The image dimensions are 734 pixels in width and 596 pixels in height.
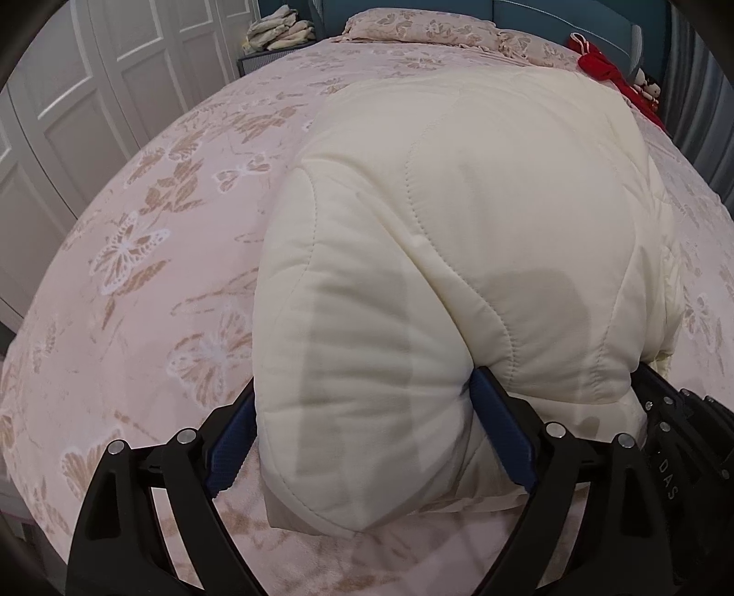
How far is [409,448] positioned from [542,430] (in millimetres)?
42

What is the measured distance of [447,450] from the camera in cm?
8.6

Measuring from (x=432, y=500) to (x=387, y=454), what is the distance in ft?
0.12

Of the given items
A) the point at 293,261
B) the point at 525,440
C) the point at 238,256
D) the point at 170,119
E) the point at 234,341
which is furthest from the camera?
the point at 170,119

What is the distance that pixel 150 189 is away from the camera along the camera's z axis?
25.9 centimetres

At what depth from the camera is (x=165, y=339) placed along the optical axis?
15.5cm

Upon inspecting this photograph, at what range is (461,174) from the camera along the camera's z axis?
9.0 cm

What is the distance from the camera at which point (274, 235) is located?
0.10 metres

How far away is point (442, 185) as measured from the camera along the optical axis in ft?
0.30

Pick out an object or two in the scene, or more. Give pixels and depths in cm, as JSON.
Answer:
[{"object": "pink butterfly bedspread", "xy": [152, 256], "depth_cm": 19.7}, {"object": "cream quilted padded jacket", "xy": [458, 239], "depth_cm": 9.1}]

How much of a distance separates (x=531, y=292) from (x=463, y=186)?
0.143 feet

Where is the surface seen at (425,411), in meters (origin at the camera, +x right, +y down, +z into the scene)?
(0.019, 0.037, 0.086)

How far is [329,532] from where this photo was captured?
67 millimetres

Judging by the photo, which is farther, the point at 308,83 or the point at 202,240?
the point at 308,83

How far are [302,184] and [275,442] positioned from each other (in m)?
0.09

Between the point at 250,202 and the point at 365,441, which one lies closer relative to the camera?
the point at 365,441

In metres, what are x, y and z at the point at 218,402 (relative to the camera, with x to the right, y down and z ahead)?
(-0.083, 0.058, 0.135)

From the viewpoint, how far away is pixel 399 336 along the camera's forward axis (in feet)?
0.28
